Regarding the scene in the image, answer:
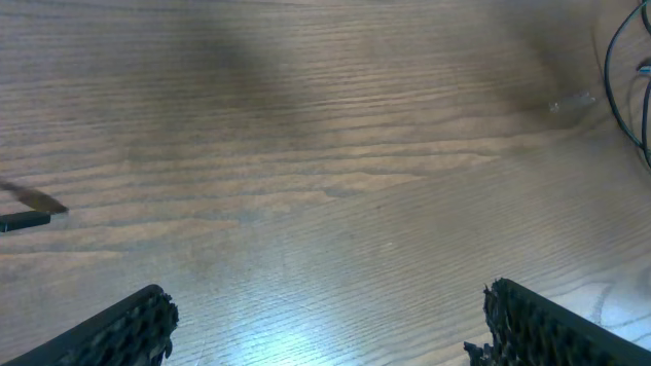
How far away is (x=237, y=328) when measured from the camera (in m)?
0.266

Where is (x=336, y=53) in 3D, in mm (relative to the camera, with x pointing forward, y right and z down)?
(326, 11, -126)

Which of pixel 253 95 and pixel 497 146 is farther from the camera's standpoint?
pixel 497 146

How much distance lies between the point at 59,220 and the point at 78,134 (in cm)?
6.5

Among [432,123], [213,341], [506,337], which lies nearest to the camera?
[506,337]

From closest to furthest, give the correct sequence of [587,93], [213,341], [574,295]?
[213,341], [574,295], [587,93]

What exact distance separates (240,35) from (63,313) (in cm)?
25.7

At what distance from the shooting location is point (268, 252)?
0.281m

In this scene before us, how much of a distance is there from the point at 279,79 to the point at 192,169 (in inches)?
4.36

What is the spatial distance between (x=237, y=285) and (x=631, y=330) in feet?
1.527

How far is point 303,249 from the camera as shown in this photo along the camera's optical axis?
0.953 ft

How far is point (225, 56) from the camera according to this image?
29.3cm

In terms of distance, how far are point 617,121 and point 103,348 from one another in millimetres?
581

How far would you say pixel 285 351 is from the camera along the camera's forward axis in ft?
0.900

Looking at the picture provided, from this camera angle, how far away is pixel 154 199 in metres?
0.261

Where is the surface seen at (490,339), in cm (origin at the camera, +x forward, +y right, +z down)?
(33.3, 16.6, 15.8)

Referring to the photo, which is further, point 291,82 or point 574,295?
point 574,295

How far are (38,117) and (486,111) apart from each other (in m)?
0.414

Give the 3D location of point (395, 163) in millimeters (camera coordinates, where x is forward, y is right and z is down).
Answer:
(328, 69, -19)

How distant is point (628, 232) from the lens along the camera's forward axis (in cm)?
41.4

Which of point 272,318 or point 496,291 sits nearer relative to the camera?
point 496,291

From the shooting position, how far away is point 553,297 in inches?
14.37

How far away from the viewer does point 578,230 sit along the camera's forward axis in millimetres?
389
